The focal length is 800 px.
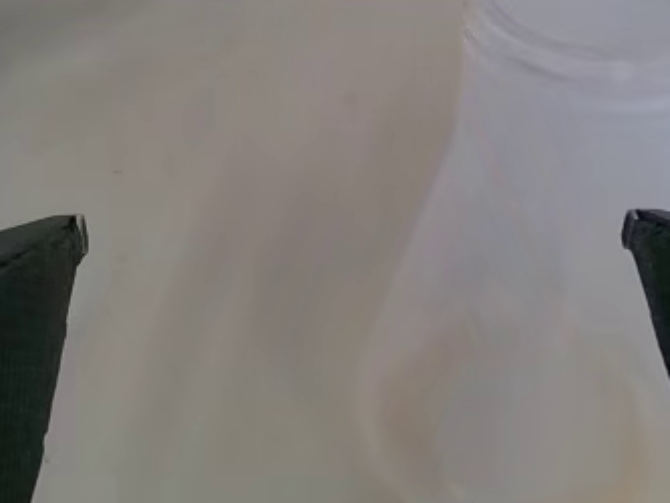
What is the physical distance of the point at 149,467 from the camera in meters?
0.20

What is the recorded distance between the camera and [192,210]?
0.27 meters

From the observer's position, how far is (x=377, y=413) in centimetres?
20.9

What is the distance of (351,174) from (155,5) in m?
0.16

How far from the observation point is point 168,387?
0.22 metres

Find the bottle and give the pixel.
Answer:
(556, 250)

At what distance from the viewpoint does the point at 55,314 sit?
0.303 ft

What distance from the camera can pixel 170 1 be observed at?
37.2 cm

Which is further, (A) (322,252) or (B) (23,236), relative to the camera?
(A) (322,252)

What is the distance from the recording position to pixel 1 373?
0.242ft

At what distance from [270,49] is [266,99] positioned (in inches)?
1.54

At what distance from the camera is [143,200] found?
274 mm

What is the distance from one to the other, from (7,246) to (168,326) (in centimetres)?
15.0

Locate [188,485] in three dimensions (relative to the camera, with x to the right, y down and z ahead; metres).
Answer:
(-0.036, 0.057, 0.196)

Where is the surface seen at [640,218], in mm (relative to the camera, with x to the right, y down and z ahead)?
(40, -4, 104)

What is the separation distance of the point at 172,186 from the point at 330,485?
0.13m
